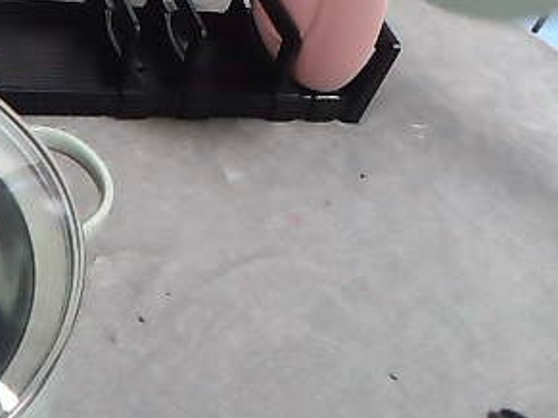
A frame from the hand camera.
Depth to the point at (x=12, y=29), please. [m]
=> 0.655 meters
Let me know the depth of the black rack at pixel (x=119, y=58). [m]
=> 0.639 meters
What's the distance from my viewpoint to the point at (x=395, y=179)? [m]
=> 0.712 meters
